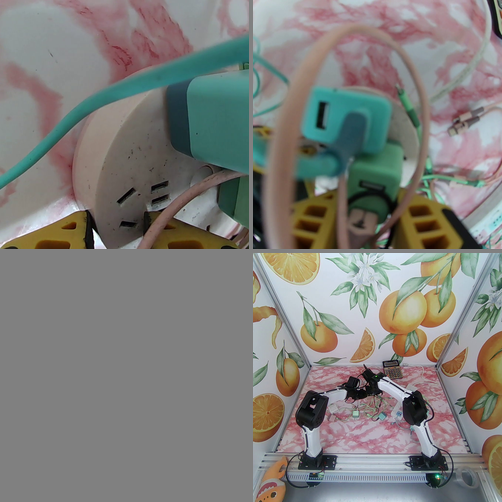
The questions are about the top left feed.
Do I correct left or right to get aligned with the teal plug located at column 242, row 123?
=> right
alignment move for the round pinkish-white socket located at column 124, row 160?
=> 0.8 cm right, 2.6 cm up
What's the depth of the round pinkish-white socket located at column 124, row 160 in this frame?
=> approximately 8.3 cm
